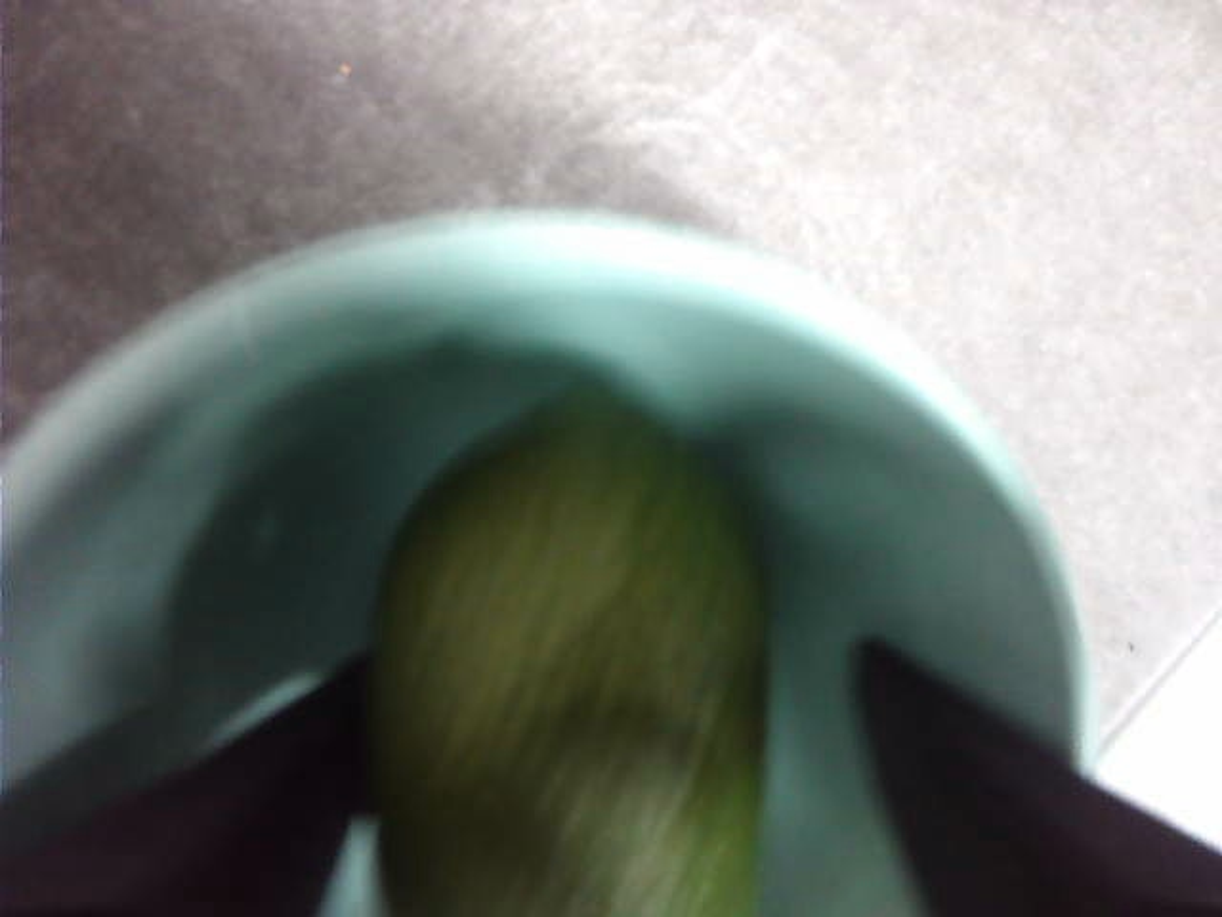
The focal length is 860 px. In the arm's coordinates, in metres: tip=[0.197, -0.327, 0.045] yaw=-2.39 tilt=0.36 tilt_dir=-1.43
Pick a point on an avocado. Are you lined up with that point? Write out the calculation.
Avocado: at (575, 669)
Spot straight below the gripper: (632, 668)
Offset right in the picture ≈ -0.013 m
Offset up in the picture ≈ 0.009 m
Picture right, in the arm's axes = (cos(yaw), sin(yaw)) = (cos(-2.39), sin(-2.39)) = (-0.731, -0.683)
Picture up, in the arm's axes = (-sin(yaw), cos(yaw)) = (0.683, -0.731)
Move = offset right × picture right + offset up × picture up = -0.013 × (-0.731, -0.683) + 0.009 × (0.683, -0.731) = (0.016, 0.002) m
New position = tip + move = (0.197, -0.327) + (0.016, 0.002) = (0.213, -0.325) m
Length of the move = √(0.016² + 0.002²) = 0.016 m
Lined up (within 0.02 m)? 0.016 < 0.02, so yes
